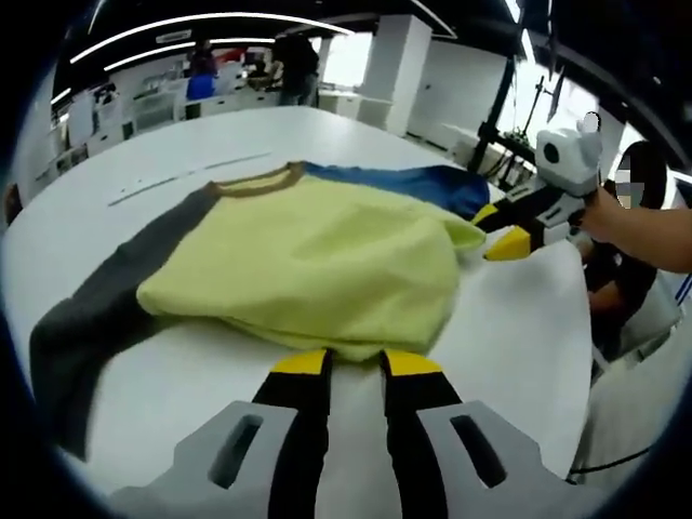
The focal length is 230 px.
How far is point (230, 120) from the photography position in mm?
543

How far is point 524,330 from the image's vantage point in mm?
165

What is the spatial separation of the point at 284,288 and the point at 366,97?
11.353ft

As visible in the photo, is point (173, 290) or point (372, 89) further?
point (372, 89)

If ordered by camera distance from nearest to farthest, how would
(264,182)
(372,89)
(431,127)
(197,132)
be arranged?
(264,182), (197,132), (372,89), (431,127)

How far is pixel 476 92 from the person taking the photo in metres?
3.07

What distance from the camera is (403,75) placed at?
302.2cm

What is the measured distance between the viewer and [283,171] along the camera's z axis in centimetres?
29.3

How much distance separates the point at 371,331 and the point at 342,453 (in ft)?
0.23

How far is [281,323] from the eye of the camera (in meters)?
0.11

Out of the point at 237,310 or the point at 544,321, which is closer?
the point at 237,310

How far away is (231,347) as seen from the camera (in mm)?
116

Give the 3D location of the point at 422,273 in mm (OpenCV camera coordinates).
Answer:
(44, 11, 145)

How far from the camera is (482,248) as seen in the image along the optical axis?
249 mm

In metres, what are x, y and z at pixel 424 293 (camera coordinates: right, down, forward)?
(0.044, 0.024, 0.141)

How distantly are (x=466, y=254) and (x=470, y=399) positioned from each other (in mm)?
157

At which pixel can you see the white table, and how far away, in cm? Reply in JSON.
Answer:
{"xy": [519, 324], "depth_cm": 16.8}

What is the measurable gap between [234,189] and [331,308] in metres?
0.20
